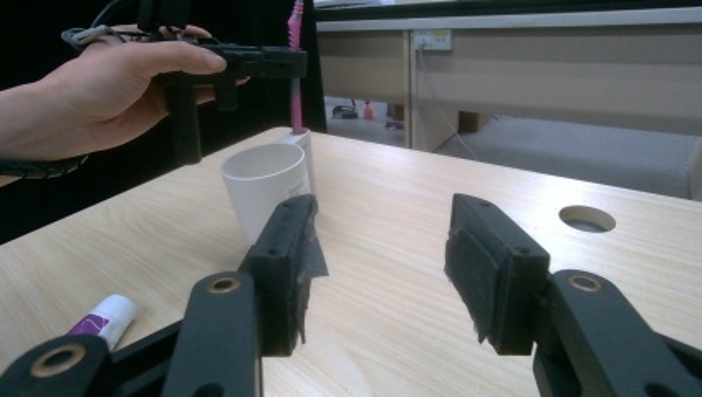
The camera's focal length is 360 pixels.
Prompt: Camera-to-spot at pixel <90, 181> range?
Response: 825 mm

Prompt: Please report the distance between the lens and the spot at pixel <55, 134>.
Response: 253 mm

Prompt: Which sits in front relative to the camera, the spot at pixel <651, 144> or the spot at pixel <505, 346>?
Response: the spot at pixel <505, 346>

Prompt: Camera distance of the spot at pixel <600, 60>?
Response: 1254 mm

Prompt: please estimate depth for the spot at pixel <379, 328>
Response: 270 mm

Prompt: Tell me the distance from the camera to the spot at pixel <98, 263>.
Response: 374 mm

